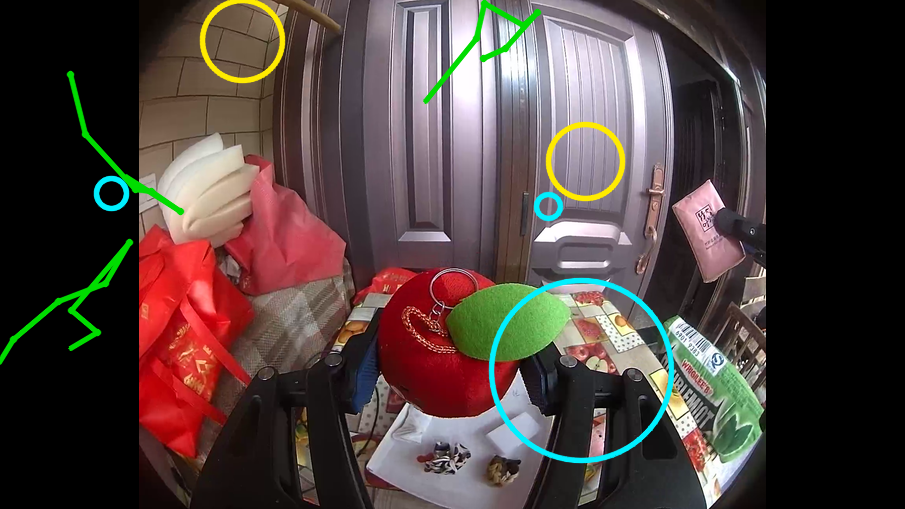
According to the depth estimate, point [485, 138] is 74.3cm from the camera.
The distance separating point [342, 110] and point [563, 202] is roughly 86.0cm.
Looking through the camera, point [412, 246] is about 96.1cm away.
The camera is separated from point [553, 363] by 7.4cm.
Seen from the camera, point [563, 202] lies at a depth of 85.9cm.
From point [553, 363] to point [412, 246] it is 91.0cm.
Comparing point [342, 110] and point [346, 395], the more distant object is point [342, 110].
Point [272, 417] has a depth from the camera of 4.3cm.
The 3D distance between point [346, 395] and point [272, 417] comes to 2.6cm.
